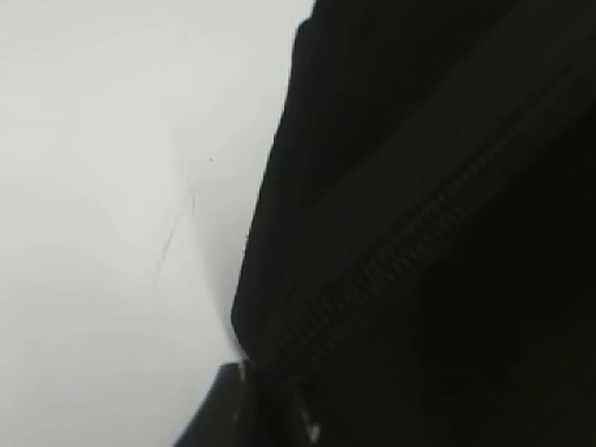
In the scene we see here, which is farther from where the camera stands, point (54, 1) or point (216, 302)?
point (54, 1)

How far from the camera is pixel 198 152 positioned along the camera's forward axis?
0.334 metres

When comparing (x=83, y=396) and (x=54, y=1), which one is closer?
(x=83, y=396)

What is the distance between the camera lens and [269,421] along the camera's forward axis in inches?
3.87

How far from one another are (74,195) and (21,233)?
0.031 meters

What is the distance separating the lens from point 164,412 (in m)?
0.249

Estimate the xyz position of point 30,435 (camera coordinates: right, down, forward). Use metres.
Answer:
(-0.102, 0.081, 0.238)

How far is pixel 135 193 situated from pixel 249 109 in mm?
82

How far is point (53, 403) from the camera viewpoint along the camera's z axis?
24.7 centimetres

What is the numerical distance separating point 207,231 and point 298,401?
0.212m

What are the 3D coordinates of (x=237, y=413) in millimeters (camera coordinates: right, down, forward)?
(-9, 28, 95)

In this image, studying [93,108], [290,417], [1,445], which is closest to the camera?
[290,417]

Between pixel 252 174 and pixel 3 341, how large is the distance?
141mm

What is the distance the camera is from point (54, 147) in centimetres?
32.7

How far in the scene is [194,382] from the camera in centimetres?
25.9

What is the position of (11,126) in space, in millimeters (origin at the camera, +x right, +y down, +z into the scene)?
(-151, -51, 333)

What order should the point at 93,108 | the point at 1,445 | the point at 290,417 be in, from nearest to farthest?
the point at 290,417 < the point at 1,445 < the point at 93,108

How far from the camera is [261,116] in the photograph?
13.86 inches

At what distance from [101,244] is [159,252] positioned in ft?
0.089

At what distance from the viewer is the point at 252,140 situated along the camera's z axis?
341mm

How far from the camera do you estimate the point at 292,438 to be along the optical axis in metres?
0.090

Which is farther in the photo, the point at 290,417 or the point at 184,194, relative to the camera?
the point at 184,194

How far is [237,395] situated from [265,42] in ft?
1.039
